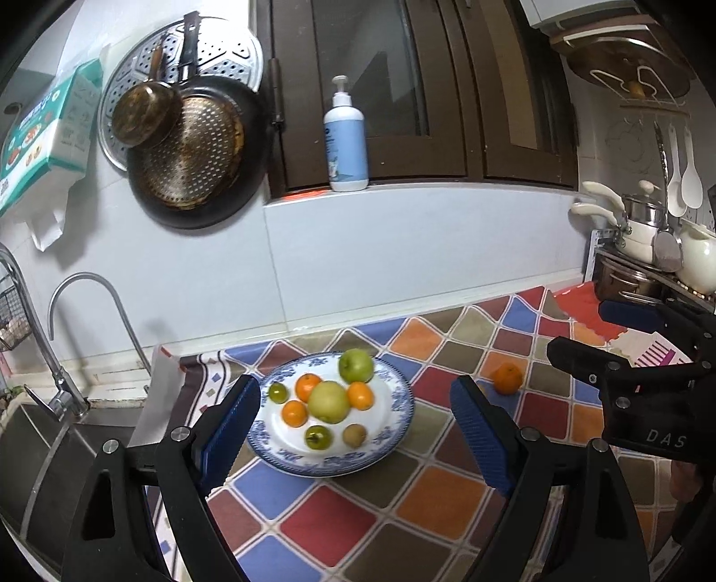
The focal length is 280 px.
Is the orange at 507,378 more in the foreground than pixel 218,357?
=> yes
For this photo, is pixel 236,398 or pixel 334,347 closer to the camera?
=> pixel 236,398
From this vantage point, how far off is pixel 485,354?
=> approx. 397 mm
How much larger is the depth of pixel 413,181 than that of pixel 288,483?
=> approx. 209 mm
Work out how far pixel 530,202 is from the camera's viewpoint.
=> approx. 433 mm
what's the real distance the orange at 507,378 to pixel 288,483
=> approx. 286 mm
